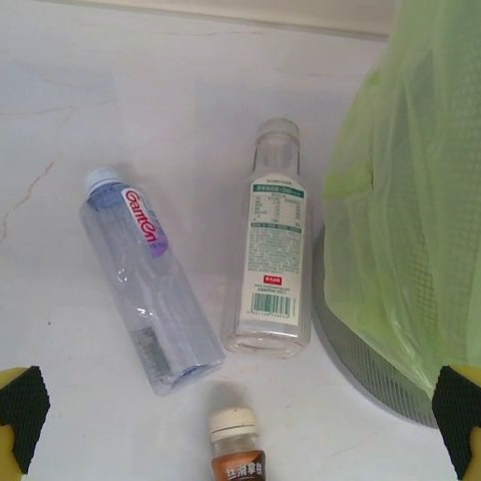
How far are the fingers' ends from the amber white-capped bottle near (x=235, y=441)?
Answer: About 18.6cm.
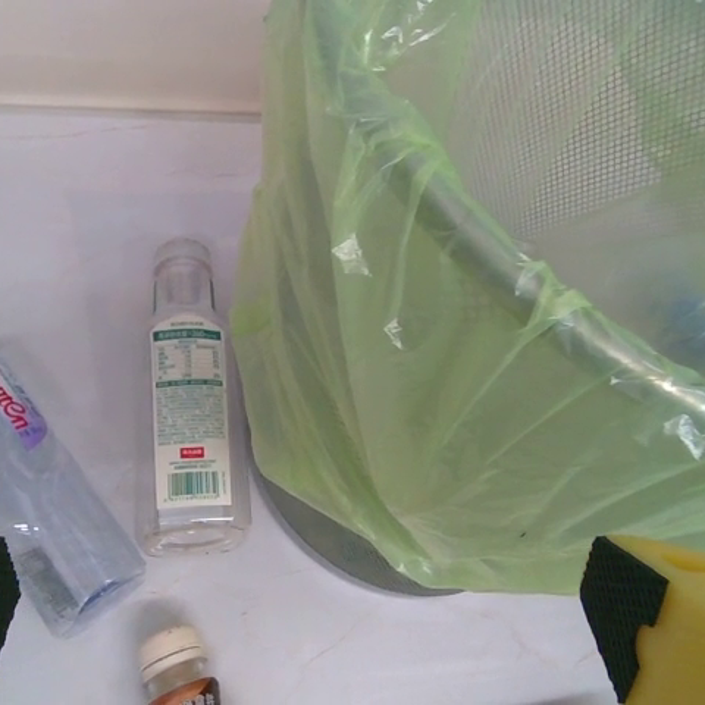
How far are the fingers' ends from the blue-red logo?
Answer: About 26.4cm.
